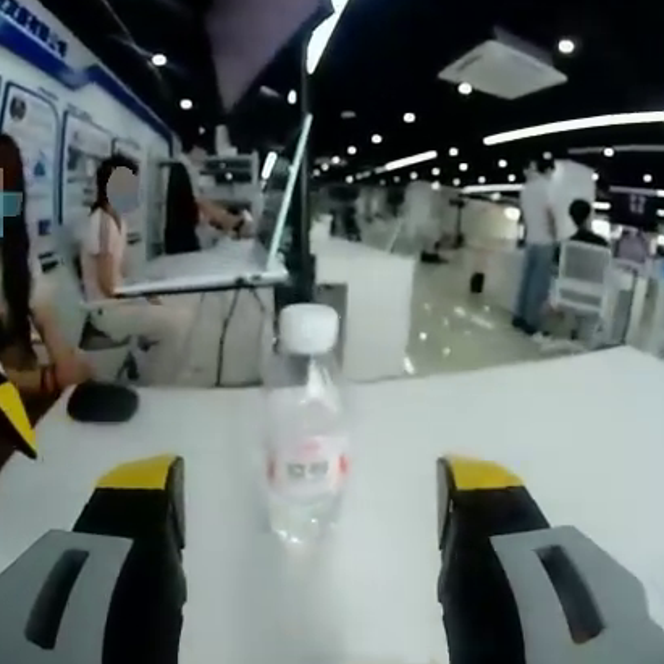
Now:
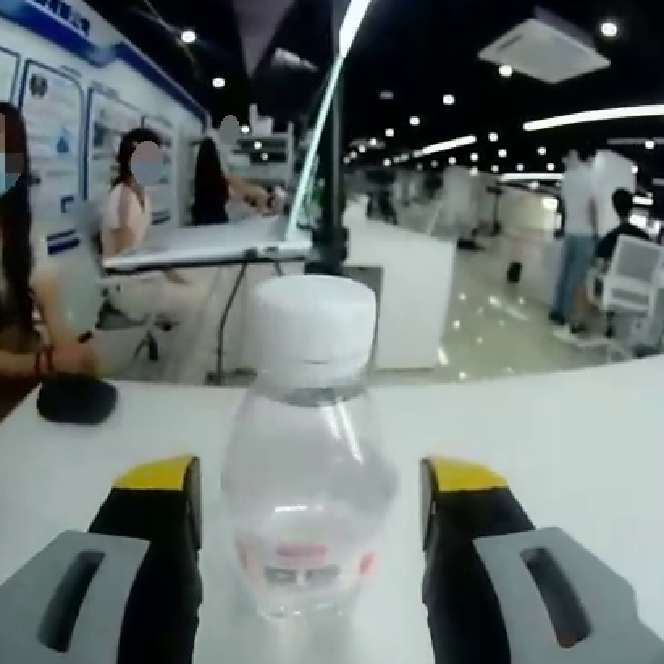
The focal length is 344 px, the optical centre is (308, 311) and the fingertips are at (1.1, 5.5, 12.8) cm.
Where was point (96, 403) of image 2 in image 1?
[120, 404]
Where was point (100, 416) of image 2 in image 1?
[125, 416]
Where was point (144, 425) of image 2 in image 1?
[164, 421]
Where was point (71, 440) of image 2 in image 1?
[103, 435]
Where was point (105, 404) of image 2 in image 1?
[129, 406]
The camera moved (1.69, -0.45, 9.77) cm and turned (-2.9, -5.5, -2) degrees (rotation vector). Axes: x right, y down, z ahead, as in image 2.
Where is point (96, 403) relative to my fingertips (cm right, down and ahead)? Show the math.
Same point in image 1: (120, 404)
Lens distortion: too large to triangulate
Estimated depth ≈ 28.1 cm
Right of the camera ≈ -20.8 cm
Down from the camera ≈ 9.0 cm
From the fingertips = (right, down, depth) − fingertips = (-20.8, 9.0, 28.1) − (1.1, 5.5, 12.8) = (-21.9, 3.5, 15.3) cm
Would closing now pinch that exact spot? no
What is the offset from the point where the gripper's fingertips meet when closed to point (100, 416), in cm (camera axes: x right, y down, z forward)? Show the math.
Same point in image 1: (125, 416)
Lens distortion: too large to triangulate
Estimated depth ≈ 27.6 cm
Right of the camera ≈ -20.0 cm
Down from the camera ≈ 10.1 cm
From the fingertips = (right, down, depth) − fingertips = (-20.0, 10.1, 27.6) − (1.1, 5.5, 12.8) = (-21.1, 4.6, 14.8) cm
Would closing now pinch that exact spot? no
